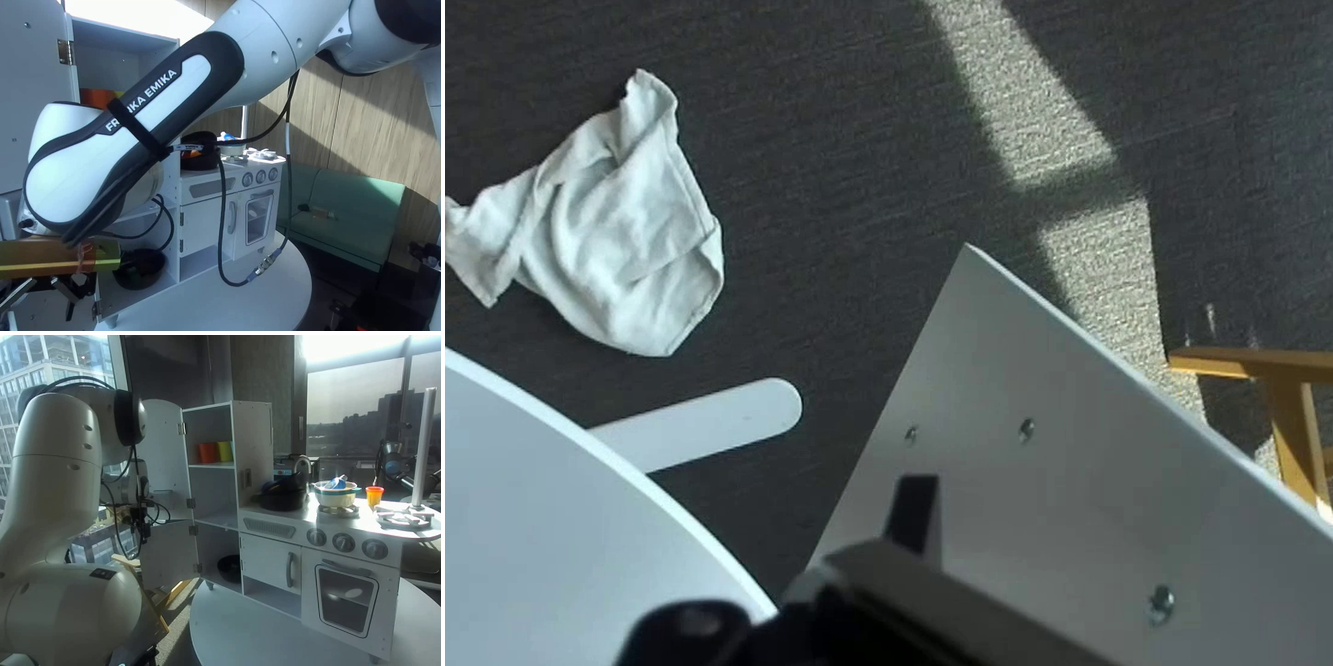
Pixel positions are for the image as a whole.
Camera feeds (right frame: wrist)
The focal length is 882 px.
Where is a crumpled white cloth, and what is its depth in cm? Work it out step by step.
Location: (611, 238)
Edge pixels: (545, 158), (671, 353)
Size in the image = √((671 − 545)² + (353 − 158)²) = 232 px
Physical size ≈ 29.1 cm
Depth = focal length × physical size ÷ size in the image = 882 × 29.1 ÷ 232 = 110.6 cm
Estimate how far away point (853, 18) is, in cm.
122.4
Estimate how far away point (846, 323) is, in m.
1.36
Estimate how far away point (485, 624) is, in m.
0.49
